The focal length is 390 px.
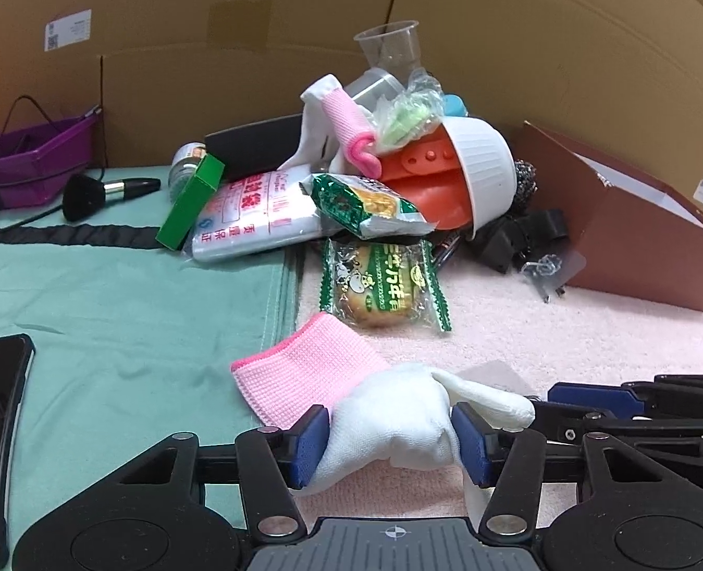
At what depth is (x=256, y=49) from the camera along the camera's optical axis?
0.377 meters

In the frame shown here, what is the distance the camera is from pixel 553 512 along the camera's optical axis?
14.8cm

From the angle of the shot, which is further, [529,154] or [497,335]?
[529,154]

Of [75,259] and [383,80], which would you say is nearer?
[75,259]

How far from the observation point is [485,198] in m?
0.286

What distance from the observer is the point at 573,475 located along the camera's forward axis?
0.079 metres

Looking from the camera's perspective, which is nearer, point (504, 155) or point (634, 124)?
point (504, 155)

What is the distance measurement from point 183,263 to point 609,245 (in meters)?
0.367

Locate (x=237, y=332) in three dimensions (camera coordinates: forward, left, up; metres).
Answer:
(0.227, 0.069, -0.027)

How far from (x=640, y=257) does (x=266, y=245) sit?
34.8 cm

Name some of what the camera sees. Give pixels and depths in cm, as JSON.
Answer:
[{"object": "white resealable-bag pack", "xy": [251, 216], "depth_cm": 28.3}, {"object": "green-edged snack wrapper", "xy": [384, 284], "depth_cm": 23.9}]

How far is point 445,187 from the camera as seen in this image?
29.0cm

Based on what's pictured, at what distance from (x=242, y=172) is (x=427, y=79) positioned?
17.7 cm

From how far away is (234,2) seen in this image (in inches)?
13.32

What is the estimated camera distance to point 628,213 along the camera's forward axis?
27.7 centimetres

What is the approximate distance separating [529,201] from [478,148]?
109mm

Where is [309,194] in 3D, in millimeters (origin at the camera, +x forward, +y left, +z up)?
(265, 30, 63)

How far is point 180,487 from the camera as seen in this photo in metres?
0.066
